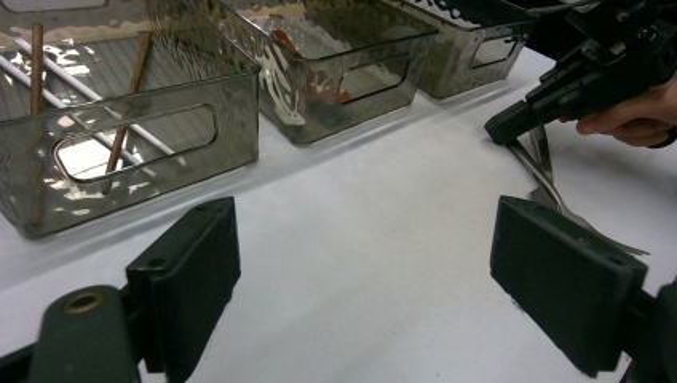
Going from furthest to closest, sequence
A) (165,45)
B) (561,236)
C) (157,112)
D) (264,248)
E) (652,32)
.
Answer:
(165,45) > (652,32) > (264,248) > (157,112) > (561,236)

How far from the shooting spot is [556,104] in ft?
0.946

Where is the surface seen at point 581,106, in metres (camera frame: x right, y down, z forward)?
(0.196, -0.069, 0.276)

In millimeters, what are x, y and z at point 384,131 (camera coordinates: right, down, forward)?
(42, -56, 323)

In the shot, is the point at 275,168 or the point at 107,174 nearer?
the point at 107,174

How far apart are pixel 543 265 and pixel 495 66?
1.270 ft

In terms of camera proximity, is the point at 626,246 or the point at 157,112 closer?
the point at 157,112

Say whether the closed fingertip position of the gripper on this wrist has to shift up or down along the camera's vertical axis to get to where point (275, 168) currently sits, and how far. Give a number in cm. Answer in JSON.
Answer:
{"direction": "up", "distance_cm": 2.6}

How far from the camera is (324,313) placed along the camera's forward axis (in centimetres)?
19.1

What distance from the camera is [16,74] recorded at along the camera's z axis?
0.960 ft

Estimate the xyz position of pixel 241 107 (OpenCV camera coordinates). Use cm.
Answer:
(-6.3, -5.5, 22.5)

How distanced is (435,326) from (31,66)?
1.226ft

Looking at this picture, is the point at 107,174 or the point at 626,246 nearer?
the point at 107,174

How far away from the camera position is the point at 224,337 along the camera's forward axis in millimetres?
175

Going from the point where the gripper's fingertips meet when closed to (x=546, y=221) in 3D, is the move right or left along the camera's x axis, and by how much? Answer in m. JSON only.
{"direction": "right", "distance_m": 0.039}

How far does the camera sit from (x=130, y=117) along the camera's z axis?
0.601 feet

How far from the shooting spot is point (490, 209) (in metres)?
0.270

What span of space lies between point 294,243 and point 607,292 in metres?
0.176

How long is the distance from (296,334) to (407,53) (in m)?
0.243

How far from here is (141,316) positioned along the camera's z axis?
0.064 metres

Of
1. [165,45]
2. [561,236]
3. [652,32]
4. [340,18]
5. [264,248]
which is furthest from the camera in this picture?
[340,18]

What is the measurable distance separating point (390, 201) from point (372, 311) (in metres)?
0.090

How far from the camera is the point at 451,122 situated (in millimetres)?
352

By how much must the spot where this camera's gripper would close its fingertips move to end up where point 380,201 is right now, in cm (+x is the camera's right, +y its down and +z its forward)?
(2.2, 0.0, 14.5)

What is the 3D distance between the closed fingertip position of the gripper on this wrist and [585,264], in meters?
0.060

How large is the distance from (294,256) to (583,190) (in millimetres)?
263

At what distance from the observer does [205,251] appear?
0.250 ft
